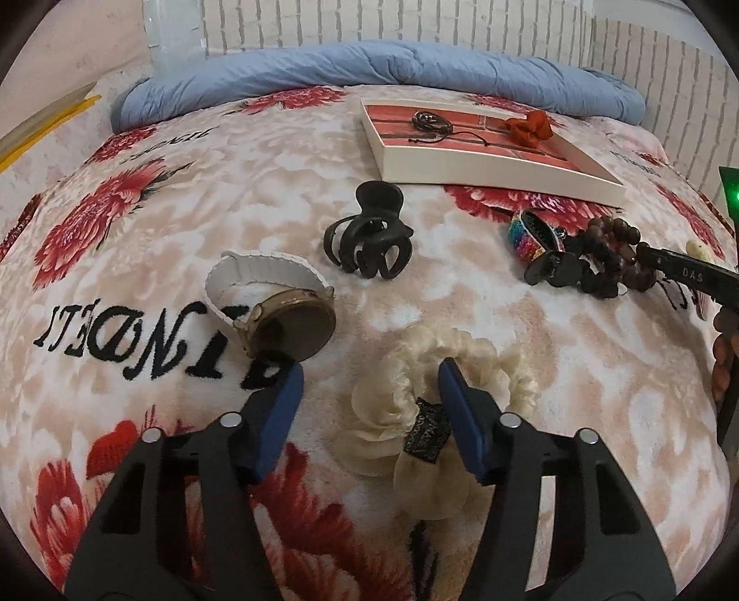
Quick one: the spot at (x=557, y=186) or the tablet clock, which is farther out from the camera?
Not visible.
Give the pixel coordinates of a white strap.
(x=265, y=270)
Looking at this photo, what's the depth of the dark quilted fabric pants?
Dark quilted fabric pants not visible.
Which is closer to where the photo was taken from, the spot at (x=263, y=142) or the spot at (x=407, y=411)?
The spot at (x=407, y=411).
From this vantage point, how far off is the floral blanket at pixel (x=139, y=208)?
9.0 inches.
